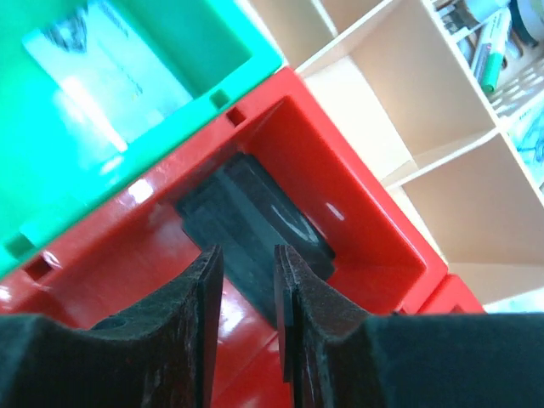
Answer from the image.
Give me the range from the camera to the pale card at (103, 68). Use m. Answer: Roughly 0.208 meters.
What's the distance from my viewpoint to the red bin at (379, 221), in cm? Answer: Roughly 17.0 centimeters.
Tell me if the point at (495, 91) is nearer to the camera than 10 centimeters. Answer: Nope.
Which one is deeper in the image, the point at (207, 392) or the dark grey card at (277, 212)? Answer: The dark grey card at (277, 212).
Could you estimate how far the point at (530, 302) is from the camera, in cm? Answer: Roughly 28.6 centimeters.
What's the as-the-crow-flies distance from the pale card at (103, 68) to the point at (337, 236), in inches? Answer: Roughly 6.5 inches.
